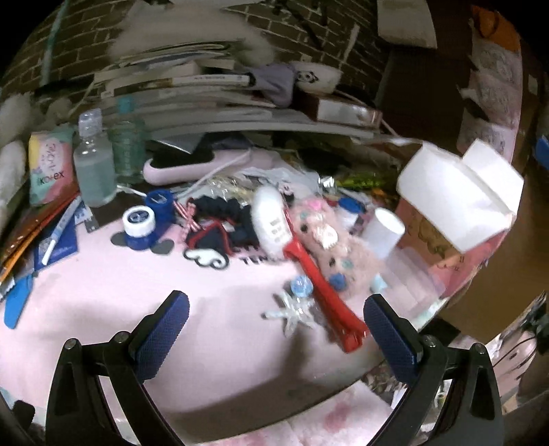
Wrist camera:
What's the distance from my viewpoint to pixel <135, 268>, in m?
It's about 0.144 m away.
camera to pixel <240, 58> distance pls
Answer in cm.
Looks like 33.7 cm.
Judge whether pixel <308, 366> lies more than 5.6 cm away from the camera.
yes
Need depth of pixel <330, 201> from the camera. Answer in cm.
Somewhere near 30.8 cm.
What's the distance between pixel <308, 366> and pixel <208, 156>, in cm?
Around 26.2 cm.
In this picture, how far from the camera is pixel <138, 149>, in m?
I'd say 0.211 m.
